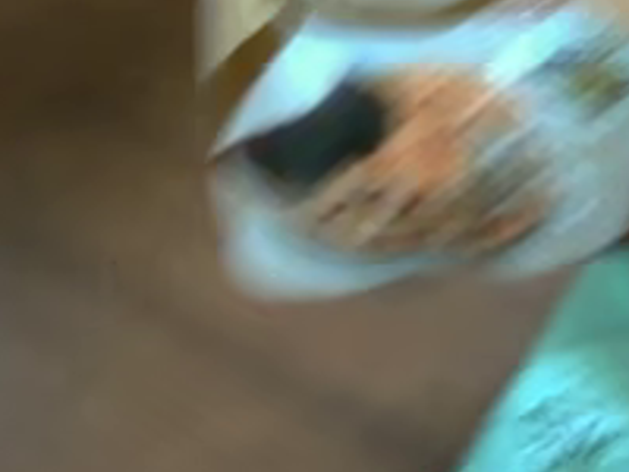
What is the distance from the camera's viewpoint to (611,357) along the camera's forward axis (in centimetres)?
14.0

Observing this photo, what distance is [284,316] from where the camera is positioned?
190mm

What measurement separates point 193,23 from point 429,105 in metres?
0.081

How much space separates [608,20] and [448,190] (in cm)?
3.0

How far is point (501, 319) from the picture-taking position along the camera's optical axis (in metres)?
0.169

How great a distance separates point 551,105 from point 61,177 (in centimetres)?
12.1

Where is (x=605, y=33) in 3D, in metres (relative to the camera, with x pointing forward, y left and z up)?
(0.126, -0.037, 0.026)

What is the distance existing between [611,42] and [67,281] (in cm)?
13.0

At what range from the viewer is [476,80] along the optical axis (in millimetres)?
134

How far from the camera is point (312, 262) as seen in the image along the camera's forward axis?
0.420 feet

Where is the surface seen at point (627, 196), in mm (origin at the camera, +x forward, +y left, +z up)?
(125, -39, 5)

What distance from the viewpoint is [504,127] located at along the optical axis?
0.434 feet

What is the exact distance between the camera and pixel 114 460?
0.207m

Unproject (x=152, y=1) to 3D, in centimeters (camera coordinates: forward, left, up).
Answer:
(20.8, 3.2, 4.7)

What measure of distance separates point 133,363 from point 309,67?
8.6cm

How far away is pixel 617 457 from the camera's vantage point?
0.136 metres

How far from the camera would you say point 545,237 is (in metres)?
0.130
